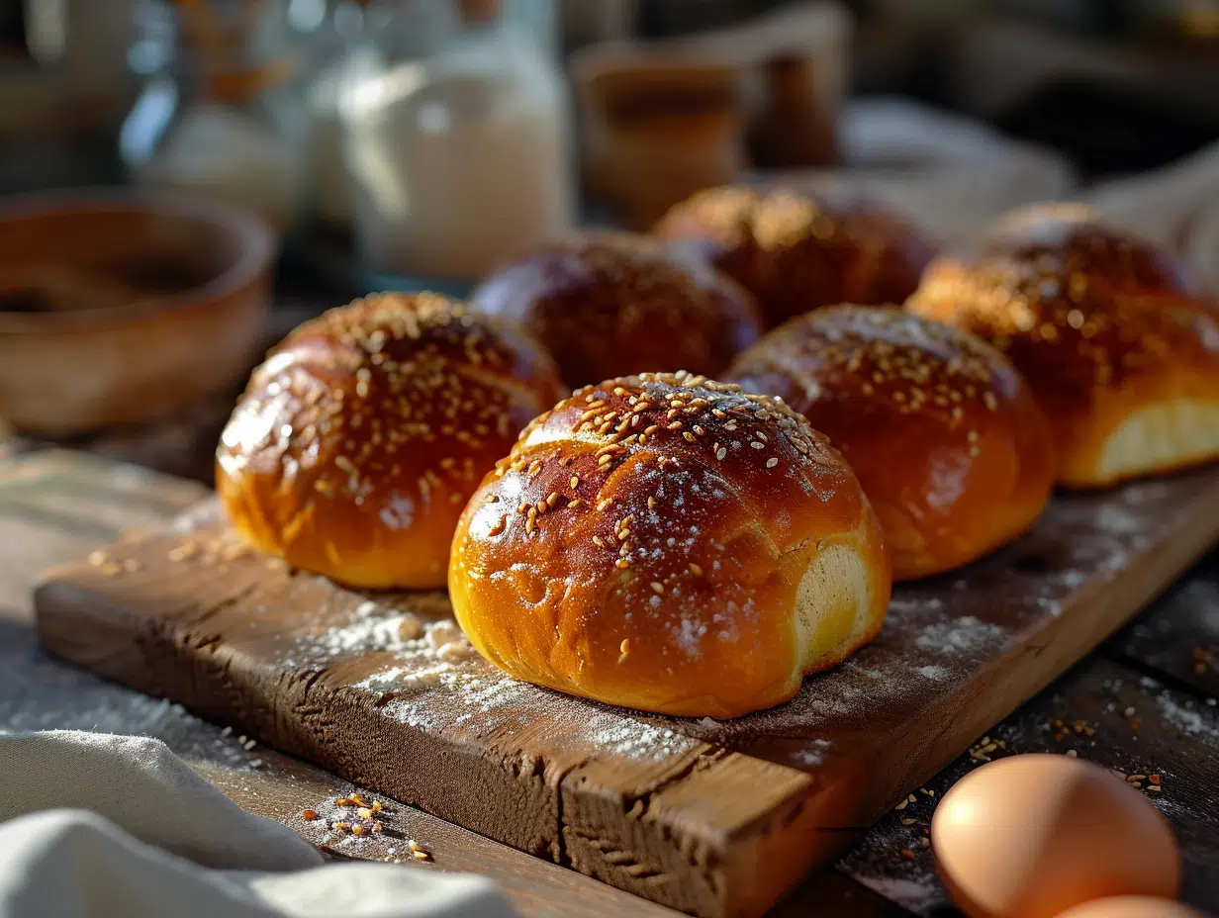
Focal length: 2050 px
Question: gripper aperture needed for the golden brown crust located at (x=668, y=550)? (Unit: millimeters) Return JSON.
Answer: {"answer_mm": 97}

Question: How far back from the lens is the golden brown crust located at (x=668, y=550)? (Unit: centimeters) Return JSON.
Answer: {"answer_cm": 45.4}

